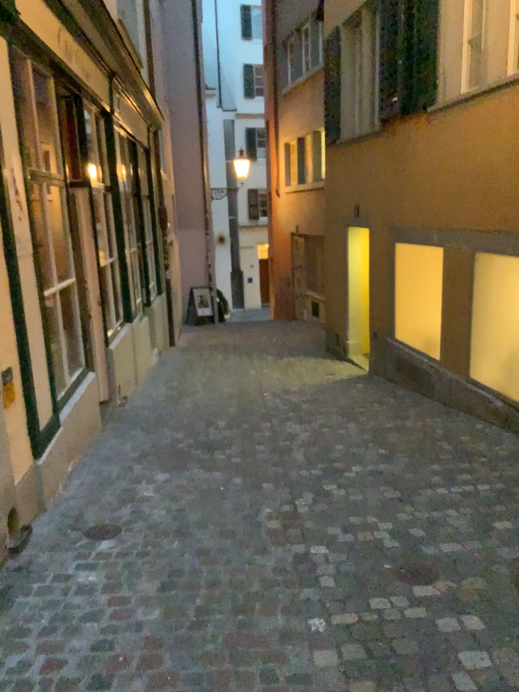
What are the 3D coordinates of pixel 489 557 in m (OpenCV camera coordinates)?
(1.05, 1.00, 2.63)

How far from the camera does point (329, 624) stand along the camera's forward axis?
7.15 ft

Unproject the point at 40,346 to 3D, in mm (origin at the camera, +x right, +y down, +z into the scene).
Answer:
(-1224, 43, 3240)

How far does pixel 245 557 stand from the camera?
107 inches

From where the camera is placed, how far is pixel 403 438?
174 inches

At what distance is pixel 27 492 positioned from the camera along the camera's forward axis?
293 centimetres

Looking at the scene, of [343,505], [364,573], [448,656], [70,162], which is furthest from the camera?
[70,162]

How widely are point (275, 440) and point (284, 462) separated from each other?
0.48 metres

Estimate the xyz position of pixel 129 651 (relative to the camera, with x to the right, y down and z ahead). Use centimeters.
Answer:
(-45, 109, 201)

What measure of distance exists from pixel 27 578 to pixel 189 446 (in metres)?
1.95

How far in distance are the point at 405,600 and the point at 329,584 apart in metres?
0.33

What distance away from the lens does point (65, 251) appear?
4398 mm

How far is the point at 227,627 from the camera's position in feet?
7.08

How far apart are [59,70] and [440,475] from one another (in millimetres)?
4022

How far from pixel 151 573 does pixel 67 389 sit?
76.7 inches

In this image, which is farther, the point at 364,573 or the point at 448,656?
the point at 364,573

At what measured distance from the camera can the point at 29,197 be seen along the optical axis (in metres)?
3.84

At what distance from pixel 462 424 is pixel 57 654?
351 cm

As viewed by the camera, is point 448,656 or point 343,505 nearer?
point 448,656

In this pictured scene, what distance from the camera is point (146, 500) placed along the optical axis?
335cm

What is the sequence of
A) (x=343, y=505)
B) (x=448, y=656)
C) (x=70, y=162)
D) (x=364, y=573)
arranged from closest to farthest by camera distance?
(x=448, y=656) < (x=364, y=573) < (x=343, y=505) < (x=70, y=162)

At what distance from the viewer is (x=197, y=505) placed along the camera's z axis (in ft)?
10.8
